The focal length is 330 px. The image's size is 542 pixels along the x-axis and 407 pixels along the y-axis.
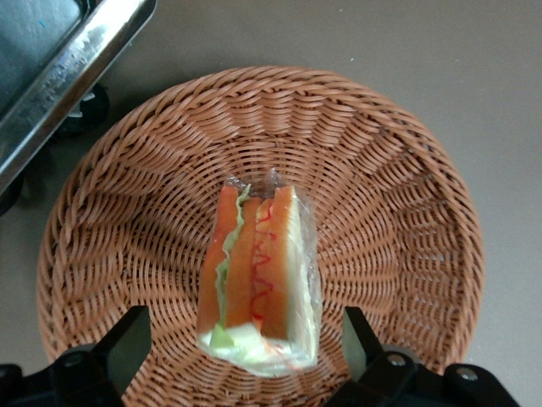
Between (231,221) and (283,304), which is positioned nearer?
(283,304)

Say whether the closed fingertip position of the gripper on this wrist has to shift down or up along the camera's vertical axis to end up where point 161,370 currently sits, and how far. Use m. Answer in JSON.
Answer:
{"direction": "down", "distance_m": 0.074}

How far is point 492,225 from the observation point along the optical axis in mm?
291

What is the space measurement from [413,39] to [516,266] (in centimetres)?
22.2

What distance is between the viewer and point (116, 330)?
0.125m

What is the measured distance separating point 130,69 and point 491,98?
287mm

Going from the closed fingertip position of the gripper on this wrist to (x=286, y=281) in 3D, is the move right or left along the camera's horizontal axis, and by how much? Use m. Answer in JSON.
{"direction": "right", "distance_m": 0.019}

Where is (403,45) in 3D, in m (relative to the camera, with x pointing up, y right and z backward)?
(0.128, 0.102, -0.256)

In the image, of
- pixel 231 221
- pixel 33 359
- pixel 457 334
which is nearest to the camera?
pixel 231 221

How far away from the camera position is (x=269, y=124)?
0.757 ft

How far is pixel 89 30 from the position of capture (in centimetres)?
16.1

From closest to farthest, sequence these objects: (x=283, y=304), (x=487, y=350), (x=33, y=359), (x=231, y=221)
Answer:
(x=283, y=304) < (x=231, y=221) < (x=33, y=359) < (x=487, y=350)

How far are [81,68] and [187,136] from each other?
0.225 feet

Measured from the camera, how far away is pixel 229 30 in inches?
9.35

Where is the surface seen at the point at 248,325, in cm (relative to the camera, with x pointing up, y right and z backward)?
(-4.9, -1.0, -13.7)

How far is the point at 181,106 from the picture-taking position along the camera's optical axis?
188mm

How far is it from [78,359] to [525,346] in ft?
1.245

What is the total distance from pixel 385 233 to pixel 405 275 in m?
0.039

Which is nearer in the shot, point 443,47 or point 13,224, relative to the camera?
point 13,224

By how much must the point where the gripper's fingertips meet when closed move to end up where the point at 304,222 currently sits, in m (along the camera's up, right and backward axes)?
(0.043, 0.032, -0.049)

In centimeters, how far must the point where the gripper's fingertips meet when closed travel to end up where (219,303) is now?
2.1

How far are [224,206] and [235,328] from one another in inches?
3.61

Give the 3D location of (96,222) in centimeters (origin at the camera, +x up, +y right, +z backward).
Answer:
(-0.9, -11.4, -21.0)

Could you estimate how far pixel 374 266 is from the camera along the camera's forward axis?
0.856 ft

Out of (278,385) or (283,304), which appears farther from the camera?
(278,385)

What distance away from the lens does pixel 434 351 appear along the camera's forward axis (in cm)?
24.2

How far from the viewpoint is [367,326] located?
0.424 feet
